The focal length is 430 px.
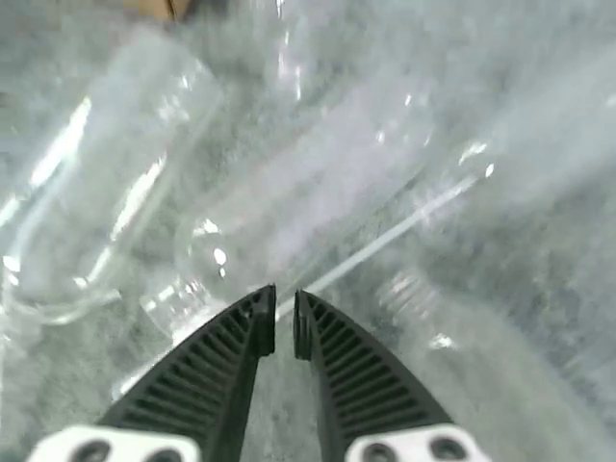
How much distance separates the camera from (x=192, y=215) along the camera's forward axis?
17.2 centimetres

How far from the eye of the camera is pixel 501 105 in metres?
0.19

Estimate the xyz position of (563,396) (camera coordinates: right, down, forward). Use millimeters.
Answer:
(94, 62, 166)

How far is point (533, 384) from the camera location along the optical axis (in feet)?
0.54

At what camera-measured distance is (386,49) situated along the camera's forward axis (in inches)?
7.58

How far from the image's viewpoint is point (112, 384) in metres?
0.16

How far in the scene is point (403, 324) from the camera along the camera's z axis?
0.550ft

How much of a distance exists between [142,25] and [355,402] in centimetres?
17.8

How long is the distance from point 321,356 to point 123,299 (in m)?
0.10

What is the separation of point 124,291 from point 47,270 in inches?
1.17

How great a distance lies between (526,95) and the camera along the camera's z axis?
7.58 inches

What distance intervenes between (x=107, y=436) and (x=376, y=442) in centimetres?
4.6

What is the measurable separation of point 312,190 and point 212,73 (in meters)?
0.07

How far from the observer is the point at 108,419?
0.263 ft

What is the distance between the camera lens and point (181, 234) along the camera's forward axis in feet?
0.56

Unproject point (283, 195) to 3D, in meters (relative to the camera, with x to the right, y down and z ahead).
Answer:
(-0.014, -0.015, 0.176)

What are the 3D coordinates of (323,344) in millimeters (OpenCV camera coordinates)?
(2, 29, 111)

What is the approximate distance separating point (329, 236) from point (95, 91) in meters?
0.11
